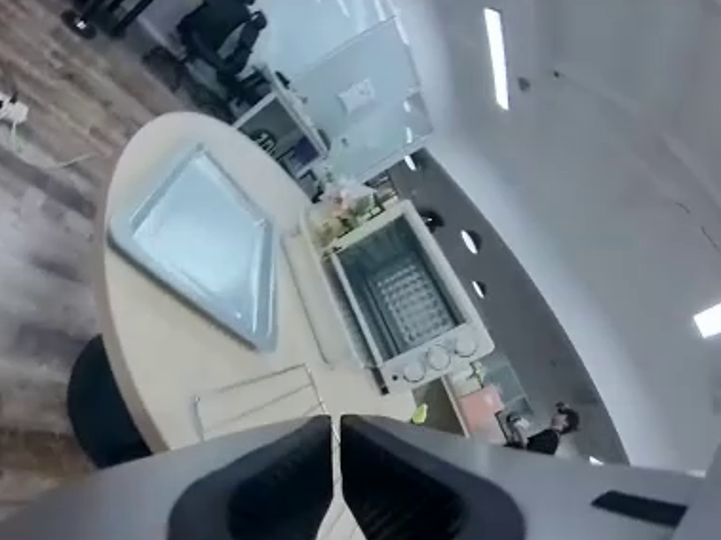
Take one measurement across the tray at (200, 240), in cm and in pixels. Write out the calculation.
Physical size ≈ 21.2 cm
Edge pixels: (151, 188), (275, 309)
Size in the image = √((275 - 151)² + (309 - 188)²) = 173 px
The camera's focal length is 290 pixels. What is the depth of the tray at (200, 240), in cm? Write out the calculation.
Distance = focal length · physical size / size in the image = 290 · 21.2 / 173 = 35.5 cm
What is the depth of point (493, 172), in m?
3.728
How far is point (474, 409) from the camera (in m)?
2.285
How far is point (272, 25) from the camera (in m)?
2.560
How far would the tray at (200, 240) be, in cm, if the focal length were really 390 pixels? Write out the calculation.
Distance = focal length · physical size / size in the image = 390 · 21.2 / 173 = 47.8 cm
